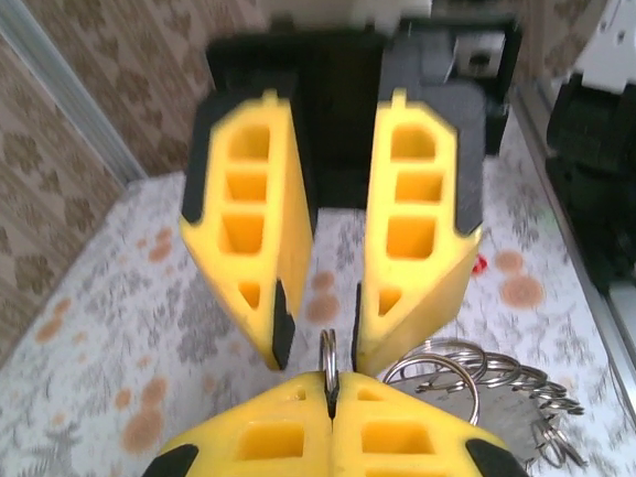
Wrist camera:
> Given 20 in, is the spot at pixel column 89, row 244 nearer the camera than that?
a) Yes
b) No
b
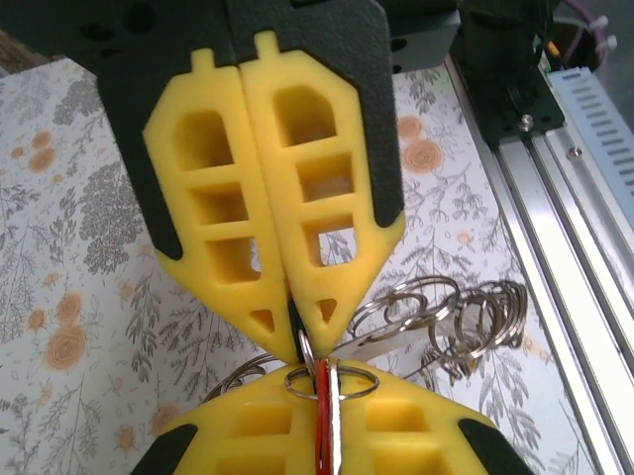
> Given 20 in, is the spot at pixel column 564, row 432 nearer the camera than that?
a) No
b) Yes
b
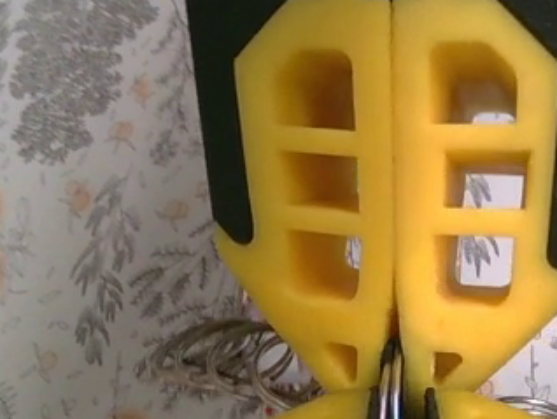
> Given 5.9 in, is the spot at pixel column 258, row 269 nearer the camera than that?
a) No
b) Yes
b
